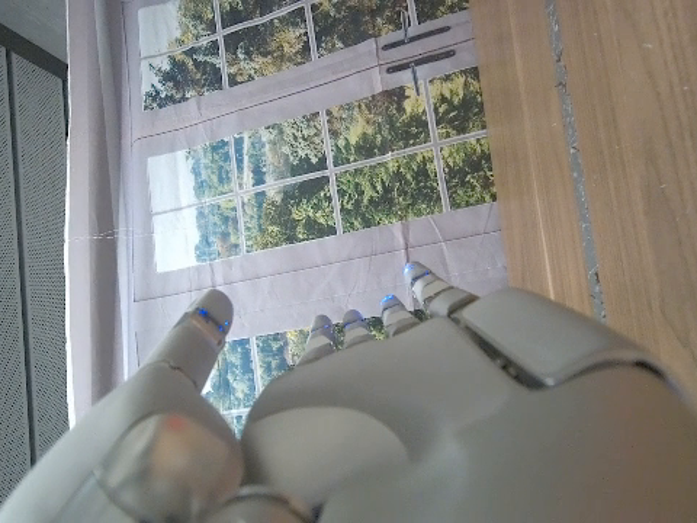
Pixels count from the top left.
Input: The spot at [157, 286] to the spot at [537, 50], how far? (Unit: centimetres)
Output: 71.7
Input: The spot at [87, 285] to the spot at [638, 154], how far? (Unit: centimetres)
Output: 86.7
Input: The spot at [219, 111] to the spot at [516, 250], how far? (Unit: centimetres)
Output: 61.7
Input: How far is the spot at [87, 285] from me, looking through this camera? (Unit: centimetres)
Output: 66.7
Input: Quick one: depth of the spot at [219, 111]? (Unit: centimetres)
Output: 68.2
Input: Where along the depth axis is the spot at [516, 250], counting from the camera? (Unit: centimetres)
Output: 48.9
